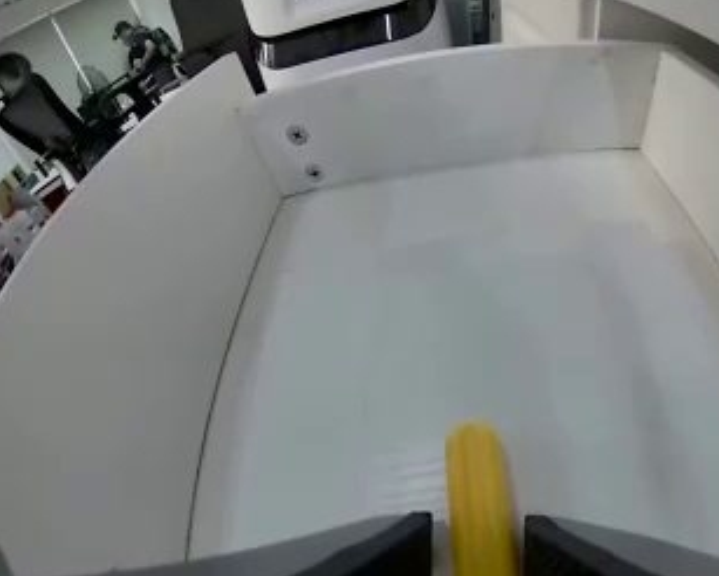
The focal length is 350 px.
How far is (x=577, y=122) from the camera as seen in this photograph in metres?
0.215

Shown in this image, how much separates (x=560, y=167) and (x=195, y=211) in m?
0.236

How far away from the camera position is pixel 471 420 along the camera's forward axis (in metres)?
0.130

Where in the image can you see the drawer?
(85, 347)

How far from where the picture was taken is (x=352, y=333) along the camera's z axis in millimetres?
184

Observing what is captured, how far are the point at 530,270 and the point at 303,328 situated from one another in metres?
0.126

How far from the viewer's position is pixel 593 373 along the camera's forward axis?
0.122m

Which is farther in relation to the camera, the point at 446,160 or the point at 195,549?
the point at 446,160

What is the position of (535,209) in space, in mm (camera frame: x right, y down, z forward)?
(105, -52, 200)

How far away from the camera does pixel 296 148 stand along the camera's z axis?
27.2cm

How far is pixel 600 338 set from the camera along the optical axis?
0.131 meters

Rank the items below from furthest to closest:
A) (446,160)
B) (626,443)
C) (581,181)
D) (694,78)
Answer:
(446,160), (581,181), (694,78), (626,443)

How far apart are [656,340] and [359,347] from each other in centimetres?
14.3

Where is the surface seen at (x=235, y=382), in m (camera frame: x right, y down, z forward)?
(-0.069, 0.049, 0.194)

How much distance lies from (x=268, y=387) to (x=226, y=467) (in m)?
0.044

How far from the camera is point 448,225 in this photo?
0.702 ft

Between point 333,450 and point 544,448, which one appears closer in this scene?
point 544,448

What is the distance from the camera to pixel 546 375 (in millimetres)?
130
